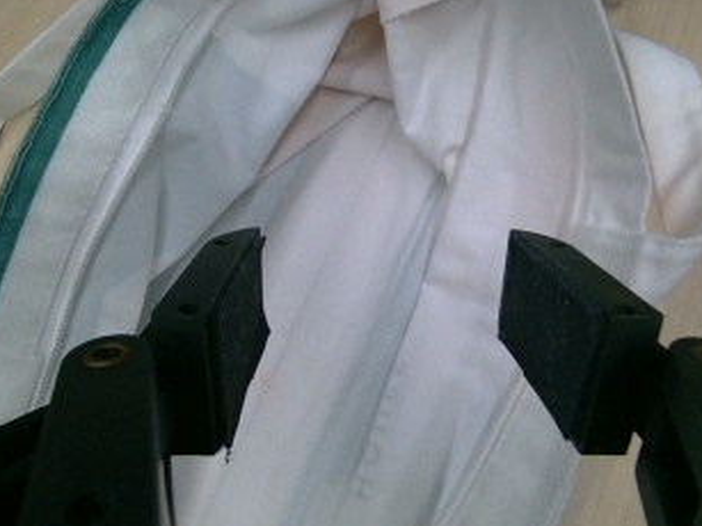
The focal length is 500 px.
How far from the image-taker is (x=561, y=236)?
18.3 centimetres

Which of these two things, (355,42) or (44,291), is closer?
(44,291)

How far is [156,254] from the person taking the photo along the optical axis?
0.209m

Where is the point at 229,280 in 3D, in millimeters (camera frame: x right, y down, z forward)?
(-22, 3, 89)

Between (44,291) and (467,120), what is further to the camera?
(467,120)

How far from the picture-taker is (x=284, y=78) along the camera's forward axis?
0.219m

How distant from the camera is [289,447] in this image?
214 millimetres

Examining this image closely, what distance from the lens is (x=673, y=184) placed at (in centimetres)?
18.0

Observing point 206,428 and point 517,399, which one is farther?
point 517,399

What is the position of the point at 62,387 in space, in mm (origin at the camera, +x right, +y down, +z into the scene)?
(-38, 16, 65)

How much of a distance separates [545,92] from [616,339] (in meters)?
0.141

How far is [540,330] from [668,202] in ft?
0.390

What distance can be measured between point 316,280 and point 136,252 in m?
0.078

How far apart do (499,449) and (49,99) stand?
7.48 inches

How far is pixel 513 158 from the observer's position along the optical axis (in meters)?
0.194

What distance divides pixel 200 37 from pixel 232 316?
0.489 ft

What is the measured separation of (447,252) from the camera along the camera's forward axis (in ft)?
0.661

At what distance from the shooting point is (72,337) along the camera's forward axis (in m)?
0.177

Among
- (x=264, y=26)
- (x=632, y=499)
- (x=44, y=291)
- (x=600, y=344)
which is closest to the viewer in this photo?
(x=600, y=344)

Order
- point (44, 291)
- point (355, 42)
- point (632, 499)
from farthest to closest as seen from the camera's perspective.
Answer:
point (355, 42), point (632, 499), point (44, 291)

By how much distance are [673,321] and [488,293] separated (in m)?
0.080

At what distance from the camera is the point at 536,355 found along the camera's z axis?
0.317 ft

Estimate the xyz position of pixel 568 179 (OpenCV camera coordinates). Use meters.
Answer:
(0.081, -0.031, 0.184)
